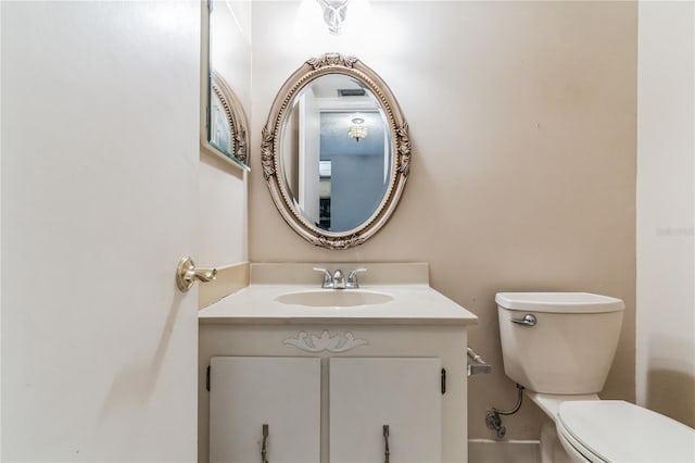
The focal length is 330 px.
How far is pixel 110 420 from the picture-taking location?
384 mm

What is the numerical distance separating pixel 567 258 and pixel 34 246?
63.3 inches

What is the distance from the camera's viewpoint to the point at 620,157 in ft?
4.48

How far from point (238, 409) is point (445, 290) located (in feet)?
2.93

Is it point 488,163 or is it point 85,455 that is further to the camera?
point 488,163

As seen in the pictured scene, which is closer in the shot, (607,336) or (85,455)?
(85,455)

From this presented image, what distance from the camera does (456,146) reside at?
138cm

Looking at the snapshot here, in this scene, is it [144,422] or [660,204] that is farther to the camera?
[660,204]

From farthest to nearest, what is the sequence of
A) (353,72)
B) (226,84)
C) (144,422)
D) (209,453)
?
(353,72) > (226,84) > (209,453) > (144,422)

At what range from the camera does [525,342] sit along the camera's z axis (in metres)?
1.15

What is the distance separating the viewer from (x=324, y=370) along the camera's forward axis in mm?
850

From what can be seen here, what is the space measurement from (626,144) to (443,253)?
2.91 feet

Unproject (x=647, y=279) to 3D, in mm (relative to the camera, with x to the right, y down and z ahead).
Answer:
(1211, 195, 1318)

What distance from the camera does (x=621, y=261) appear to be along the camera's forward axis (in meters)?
1.36

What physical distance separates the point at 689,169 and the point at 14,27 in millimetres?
1743

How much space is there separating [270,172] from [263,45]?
545mm

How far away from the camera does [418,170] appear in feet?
4.53

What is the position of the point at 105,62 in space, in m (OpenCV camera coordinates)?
(-0.27, -0.19, 0.37)

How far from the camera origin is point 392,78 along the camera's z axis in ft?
4.52

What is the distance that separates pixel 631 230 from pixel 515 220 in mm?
479

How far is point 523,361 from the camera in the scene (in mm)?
1158

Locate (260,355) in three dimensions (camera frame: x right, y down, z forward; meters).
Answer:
(-0.23, 0.32, 0.85)

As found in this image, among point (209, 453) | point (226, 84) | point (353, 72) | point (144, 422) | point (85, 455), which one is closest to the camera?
point (85, 455)
